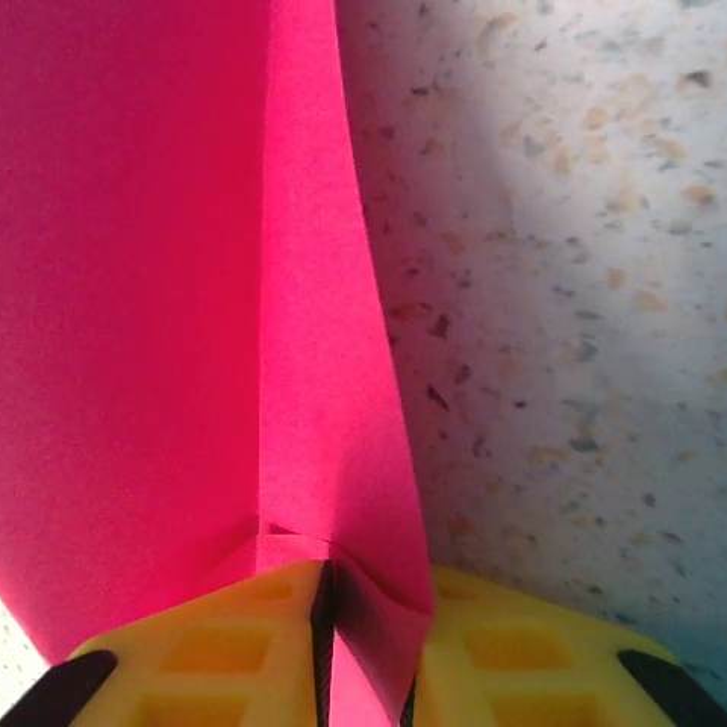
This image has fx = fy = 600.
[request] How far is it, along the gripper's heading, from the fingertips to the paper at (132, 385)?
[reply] In the pointing direction, the distance still to close between the jaws and the paper at (132, 385) is 2.1 cm.
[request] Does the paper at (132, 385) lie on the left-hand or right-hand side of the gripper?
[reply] With the gripper as reference, the paper at (132, 385) sits to the left.
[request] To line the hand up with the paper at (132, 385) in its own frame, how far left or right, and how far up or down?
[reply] The sideways and vertical offset from the gripper's axis to the paper at (132, 385) is 4.0 cm left and 2.5 cm up.
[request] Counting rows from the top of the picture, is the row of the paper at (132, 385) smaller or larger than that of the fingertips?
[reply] The row number is smaller for the paper at (132, 385).
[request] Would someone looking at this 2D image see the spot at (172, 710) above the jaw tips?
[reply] No.
